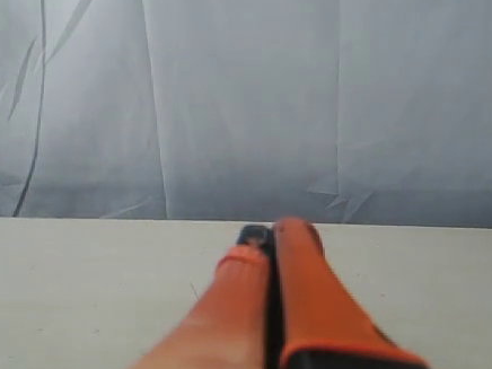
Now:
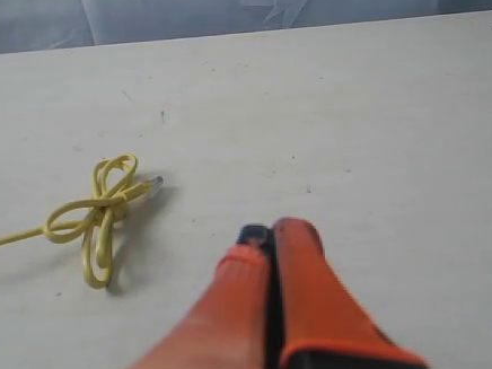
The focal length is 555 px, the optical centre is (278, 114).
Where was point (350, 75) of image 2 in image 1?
[413, 295]
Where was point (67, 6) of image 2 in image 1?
[147, 176]
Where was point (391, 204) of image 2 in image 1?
out of view
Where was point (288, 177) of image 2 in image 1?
out of view
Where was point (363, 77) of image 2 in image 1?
[426, 300]
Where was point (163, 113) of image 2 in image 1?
hidden
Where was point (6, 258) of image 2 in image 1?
out of view
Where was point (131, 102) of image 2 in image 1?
[197, 298]
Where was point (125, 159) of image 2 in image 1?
out of view
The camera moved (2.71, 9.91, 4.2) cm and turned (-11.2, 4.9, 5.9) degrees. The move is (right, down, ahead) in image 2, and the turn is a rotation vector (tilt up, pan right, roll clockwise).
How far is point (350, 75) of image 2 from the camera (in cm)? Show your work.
In image 1: (413, 295)
Lens distortion: small
Corrected for the turn = (413, 295) rotated by (11.2, -4.9, -5.9) degrees = (371, 167)
Disparity in y = 167 - 75 = 92 px
Pixels from centre = 167 - 114 = 53 px
Depth = (focal length × move down - pixels from centre × move ahead) / disparity = (555 × 9.91 - 53 × 4.2) / 92 = (5500.05 - 222.6) / 92 = 5277.45 / 92 = 57.4 cm
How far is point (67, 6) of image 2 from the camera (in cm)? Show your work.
In image 1: (147, 176)
Lens distortion: small
Corrected for the turn = (147, 176) rotated by (11.2, -4.9, -5.9) degrees = (98, 83)
Disparity in y = 83 - 6 = 77 px
Pixels from centre = 83 - 114 = -31 px
Depth = (focal length × move down - pixels from centre × move ahead) / disparity = (555 × 9.91 - (-31) × 4.2) / 77 = (5500.05 - (-130.2)) / 77 = 5630.25 / 77 = 73.1 cm
